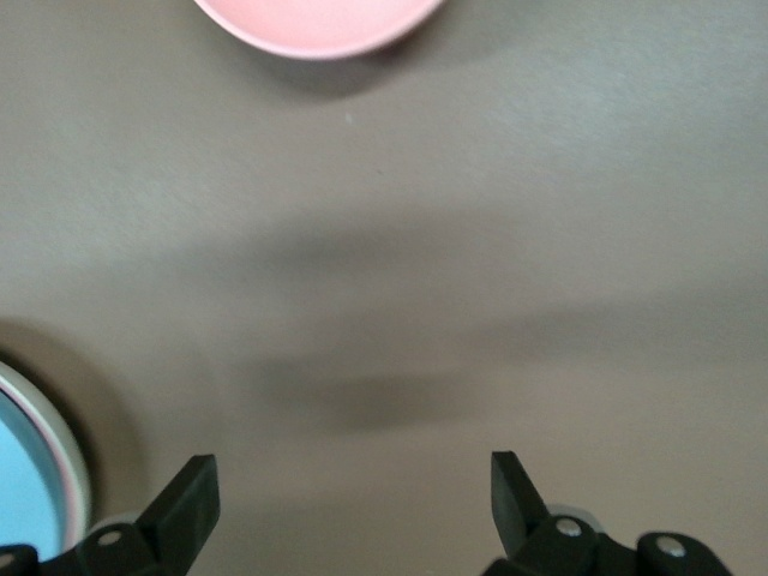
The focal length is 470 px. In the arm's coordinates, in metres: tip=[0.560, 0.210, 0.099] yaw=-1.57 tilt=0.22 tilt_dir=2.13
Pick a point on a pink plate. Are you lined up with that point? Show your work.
Pink plate: pixel (297, 29)
Spot straight below the gripper: (397, 359)
Error right in the picture ≈ -0.040 m
Error up in the picture ≈ 0.161 m
Picture right, in the arm's axes = (cos(yaw), sin(yaw)) = (cos(-1.57), sin(-1.57)) = (0.001, -1.000)
Picture up, in the arm's axes = (-sin(yaw), cos(yaw)) = (1.000, 0.001)
Move = error right × picture right + error up × picture up = -0.040 × (0.001, -1.000) + 0.161 × (1.000, 0.001) = (0.161, 0.040) m
Target = tip + move = (0.560, 0.210) + (0.161, 0.040) = (0.721, 0.250) m
Length of the move = √(0.161² + 0.040²) = 0.166 m
Lined up (within 0.02 m)? 0.166 ≥ 0.02, so no
